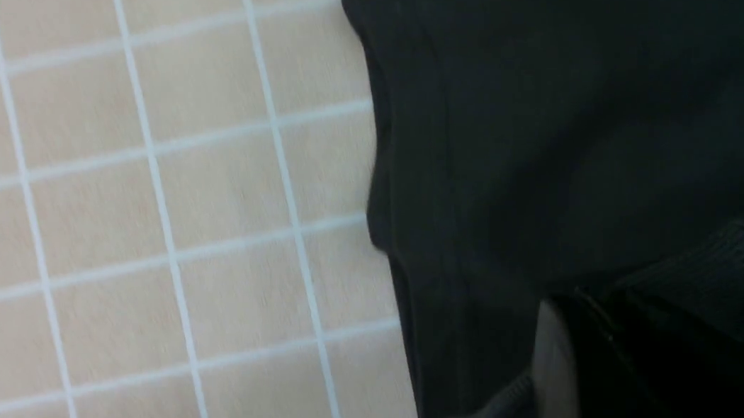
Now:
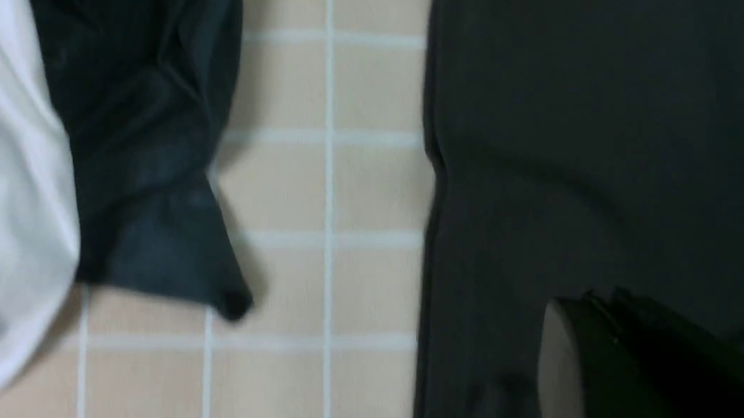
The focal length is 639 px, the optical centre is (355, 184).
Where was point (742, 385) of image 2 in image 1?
on the gripper
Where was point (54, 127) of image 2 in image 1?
out of view
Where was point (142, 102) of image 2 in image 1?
out of view
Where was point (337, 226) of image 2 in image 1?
out of view
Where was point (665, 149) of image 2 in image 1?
out of view
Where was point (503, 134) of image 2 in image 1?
out of view
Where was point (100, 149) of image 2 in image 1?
out of view
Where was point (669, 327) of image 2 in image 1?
on the gripper
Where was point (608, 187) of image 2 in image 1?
out of view
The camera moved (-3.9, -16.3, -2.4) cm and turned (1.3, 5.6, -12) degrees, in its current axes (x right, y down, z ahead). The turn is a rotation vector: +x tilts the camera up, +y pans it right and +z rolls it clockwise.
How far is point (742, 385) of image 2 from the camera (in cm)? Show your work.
Match in image 1: it moves with the camera, so can't triangulate
Depth by eye ≈ 8.4 cm
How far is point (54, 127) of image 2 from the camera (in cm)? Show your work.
Match in image 1: out of view, so can't triangulate
Depth by eye ≈ 21.7 cm
